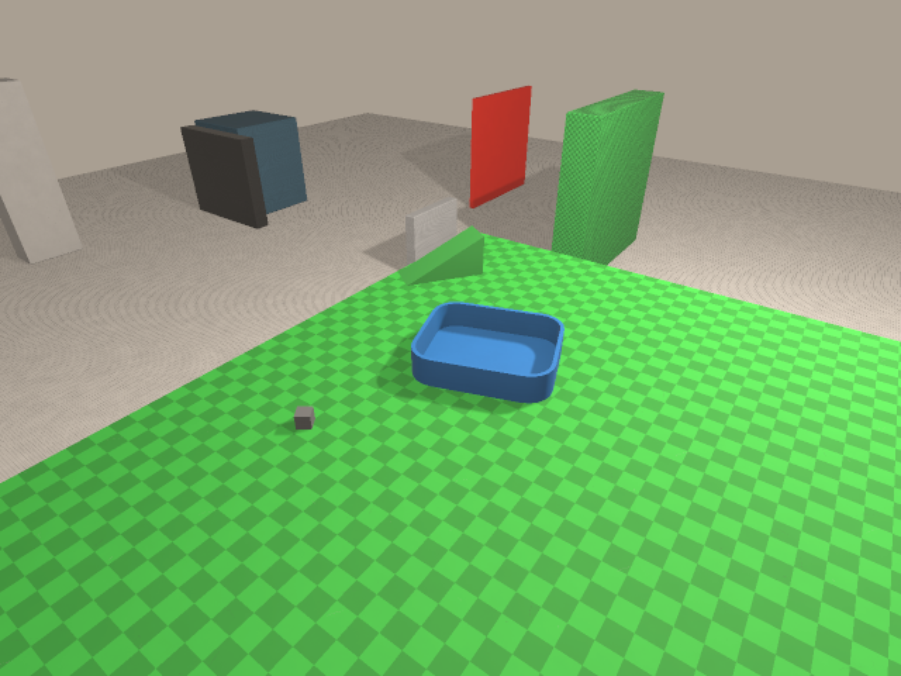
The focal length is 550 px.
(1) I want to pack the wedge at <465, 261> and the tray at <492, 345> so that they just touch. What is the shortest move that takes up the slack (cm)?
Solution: 17.8 centimeters
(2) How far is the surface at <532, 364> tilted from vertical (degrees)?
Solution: 90 degrees
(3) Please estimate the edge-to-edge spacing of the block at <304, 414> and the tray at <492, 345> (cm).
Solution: 16.5 centimeters
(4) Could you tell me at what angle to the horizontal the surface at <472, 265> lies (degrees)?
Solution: 90 degrees
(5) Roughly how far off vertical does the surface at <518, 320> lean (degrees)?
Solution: 1 degree
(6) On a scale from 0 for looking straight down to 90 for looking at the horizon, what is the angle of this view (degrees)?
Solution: 58 degrees
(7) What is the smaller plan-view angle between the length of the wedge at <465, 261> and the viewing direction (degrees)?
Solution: 70 degrees
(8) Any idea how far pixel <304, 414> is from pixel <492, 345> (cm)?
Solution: 33.7 centimeters
